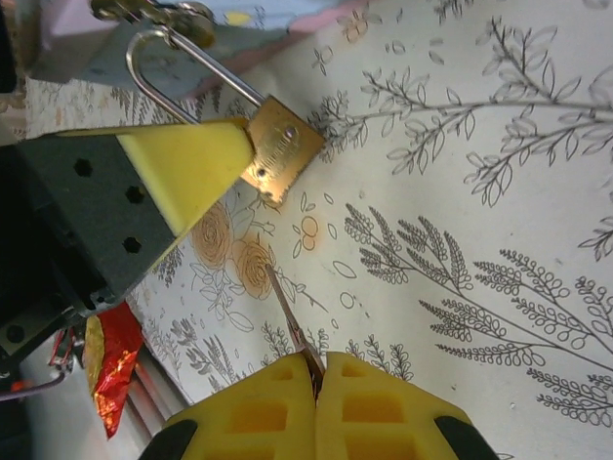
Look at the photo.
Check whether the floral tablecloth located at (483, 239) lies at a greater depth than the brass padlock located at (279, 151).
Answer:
no
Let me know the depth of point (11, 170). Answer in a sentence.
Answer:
It's roughly 12.2 centimetres from the lens.
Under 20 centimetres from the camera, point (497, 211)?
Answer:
yes
